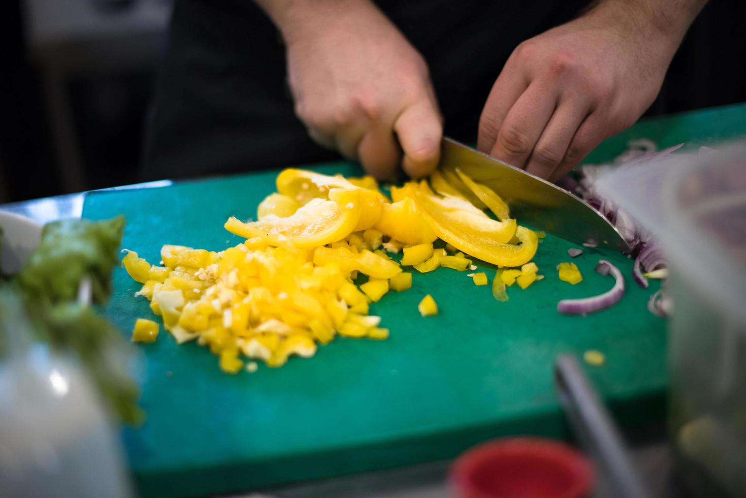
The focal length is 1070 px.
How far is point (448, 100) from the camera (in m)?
1.055
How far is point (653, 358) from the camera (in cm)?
70.9
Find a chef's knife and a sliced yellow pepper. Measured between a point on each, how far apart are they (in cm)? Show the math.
Chef's knife: at (531, 198), depth ≈ 87.1 cm
Sliced yellow pepper: at (307, 222), depth ≈ 84.3 cm
Difference across the image ≈ 18.2 cm
Depth difference = 87.1 − 84.3 = 2.8 cm
Straight-line distance = √(difference across the image² + depth difference²) = √(18.2² + 2.8²) = 18.4 cm
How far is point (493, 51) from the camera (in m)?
1.017
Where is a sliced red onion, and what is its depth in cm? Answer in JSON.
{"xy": [596, 299], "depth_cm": 76.8}
